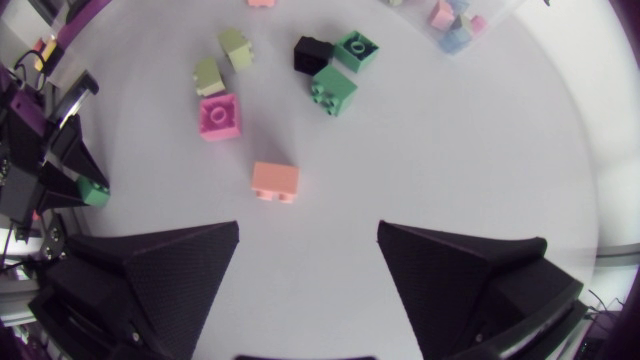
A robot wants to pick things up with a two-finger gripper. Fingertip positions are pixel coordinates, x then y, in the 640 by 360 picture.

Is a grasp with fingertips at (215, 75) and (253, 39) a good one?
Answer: No

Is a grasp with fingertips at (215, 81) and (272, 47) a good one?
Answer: No

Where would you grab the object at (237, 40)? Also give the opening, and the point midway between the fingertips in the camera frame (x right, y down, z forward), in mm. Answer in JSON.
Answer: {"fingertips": [[210, 56], [267, 58]], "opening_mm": 62, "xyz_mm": [-72, -110, 196]}

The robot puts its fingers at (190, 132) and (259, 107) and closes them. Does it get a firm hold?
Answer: Yes

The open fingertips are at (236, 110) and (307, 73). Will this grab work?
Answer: No

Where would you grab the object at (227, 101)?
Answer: [[194, 111], [251, 93]]

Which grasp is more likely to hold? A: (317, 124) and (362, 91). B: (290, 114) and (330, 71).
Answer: A

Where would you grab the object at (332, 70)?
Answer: [[304, 118], [352, 79]]

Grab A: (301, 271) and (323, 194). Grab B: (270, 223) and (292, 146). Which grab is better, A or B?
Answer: B

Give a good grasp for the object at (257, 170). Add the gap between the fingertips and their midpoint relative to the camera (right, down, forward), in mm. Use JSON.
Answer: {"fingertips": [[275, 210], [281, 156]], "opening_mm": 42, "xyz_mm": [-25, 11, 173]}

